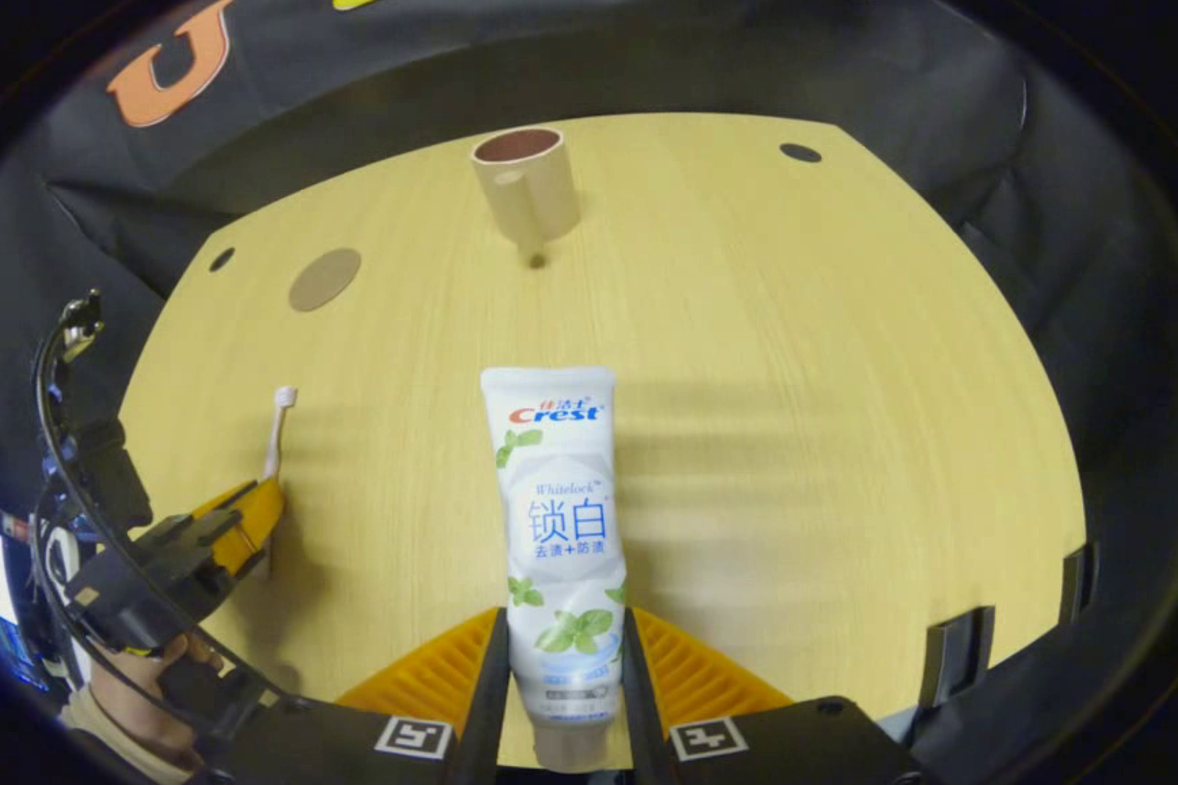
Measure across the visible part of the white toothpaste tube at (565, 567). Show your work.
Actual span ≈ 3.5 cm
Edges: (505, 571), (626, 563)
Apparent span = √((626 - 505)² + (571 - 563)²) = 121 px
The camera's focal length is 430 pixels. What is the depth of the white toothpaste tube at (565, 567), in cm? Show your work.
Distance = focal length · actual span / apparent span = 430 · 3.5 / 121 = 12.4 cm
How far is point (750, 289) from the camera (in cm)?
27.0
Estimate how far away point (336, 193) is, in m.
0.441
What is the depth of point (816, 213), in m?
0.296
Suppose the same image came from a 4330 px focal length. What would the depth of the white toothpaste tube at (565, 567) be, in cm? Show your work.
Distance = focal length · actual span / apparent span = 4330 · 3.5 / 121 = 125.2 cm
